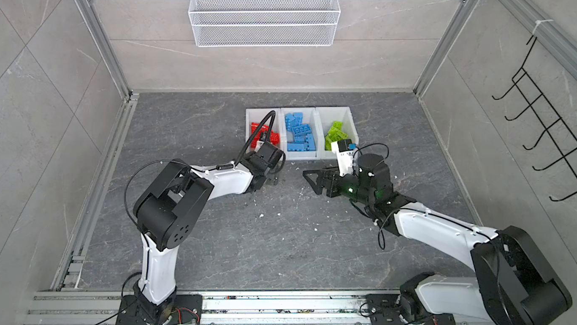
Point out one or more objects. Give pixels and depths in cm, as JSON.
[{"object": "white wire mesh basket", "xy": [284, 10], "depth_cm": 93.9}]
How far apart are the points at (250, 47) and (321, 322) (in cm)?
85.6
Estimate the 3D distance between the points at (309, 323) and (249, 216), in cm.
30.4
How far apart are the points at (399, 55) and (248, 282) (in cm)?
92.6
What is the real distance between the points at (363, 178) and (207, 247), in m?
0.467
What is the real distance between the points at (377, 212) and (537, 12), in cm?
62.1
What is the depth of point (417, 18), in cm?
102.9
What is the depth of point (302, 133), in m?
1.075
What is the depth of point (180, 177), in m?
0.569
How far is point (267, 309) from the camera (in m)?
0.767
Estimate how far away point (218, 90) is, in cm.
125.7
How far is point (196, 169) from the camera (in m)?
0.566
